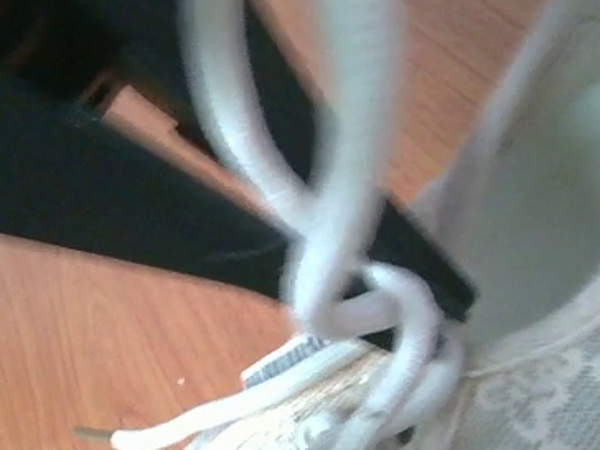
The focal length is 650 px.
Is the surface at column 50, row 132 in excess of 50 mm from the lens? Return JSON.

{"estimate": true}

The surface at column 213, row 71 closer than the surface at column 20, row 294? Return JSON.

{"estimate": true}

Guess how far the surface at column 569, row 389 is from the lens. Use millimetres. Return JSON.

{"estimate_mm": 94}

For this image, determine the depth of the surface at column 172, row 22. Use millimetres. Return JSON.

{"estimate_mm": 77}

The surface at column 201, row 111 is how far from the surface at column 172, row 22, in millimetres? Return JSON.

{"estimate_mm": 11}

